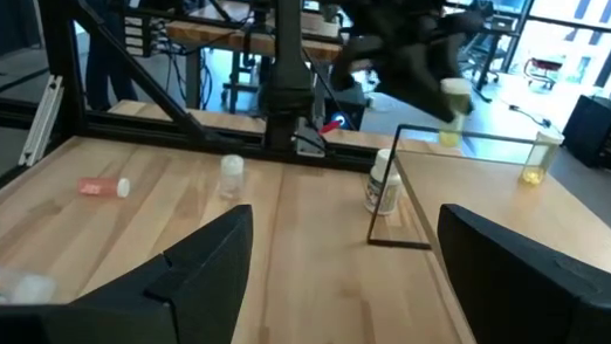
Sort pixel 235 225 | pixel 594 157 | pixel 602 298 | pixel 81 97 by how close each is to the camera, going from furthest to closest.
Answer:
pixel 594 157
pixel 81 97
pixel 235 225
pixel 602 298

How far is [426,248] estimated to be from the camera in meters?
0.527

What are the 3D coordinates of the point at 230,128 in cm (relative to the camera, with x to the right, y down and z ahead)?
(-14.4, -8.5, 73.6)

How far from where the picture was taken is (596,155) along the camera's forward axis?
2821mm

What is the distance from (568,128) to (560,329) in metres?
3.731

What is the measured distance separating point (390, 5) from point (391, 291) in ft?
1.042

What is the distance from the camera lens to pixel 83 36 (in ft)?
2.138

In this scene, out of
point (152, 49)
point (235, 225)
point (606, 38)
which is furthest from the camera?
point (606, 38)

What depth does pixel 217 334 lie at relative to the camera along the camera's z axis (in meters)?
0.079

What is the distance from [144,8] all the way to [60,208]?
1.358 meters

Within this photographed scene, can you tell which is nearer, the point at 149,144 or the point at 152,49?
the point at 149,144

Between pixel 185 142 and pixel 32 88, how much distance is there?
2.759 m

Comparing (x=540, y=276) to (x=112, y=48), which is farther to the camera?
(x=112, y=48)

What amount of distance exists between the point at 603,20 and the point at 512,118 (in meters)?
2.104

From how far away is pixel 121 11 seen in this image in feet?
5.138

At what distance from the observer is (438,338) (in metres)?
0.402

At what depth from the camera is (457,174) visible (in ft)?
1.374

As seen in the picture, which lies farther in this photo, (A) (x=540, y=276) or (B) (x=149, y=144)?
(B) (x=149, y=144)

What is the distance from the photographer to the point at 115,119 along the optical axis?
2.328ft

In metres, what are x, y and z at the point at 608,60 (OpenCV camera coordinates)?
(3.407, -1.256, 4.060)

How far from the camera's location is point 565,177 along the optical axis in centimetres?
264.4

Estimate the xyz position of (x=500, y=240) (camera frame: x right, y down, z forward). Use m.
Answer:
(0.043, 0.015, 0.082)

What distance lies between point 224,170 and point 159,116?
30.5 cm
